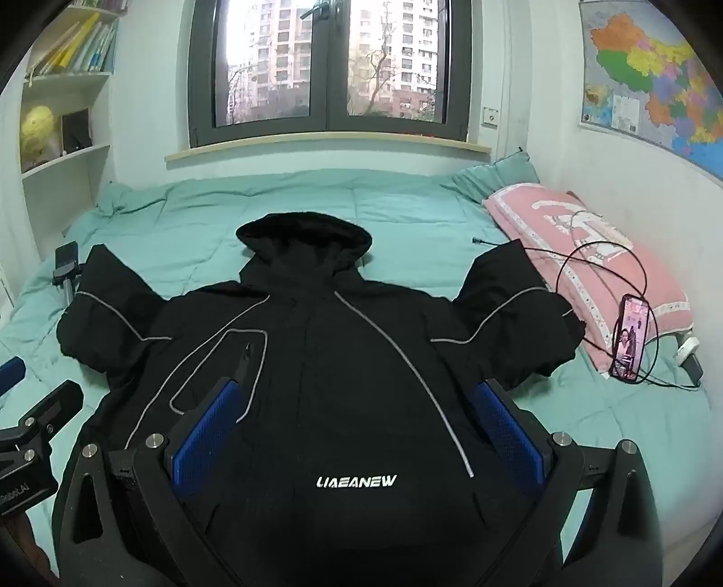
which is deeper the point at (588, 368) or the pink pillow pink pillow
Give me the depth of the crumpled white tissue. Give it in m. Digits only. crumpled white tissue not visible
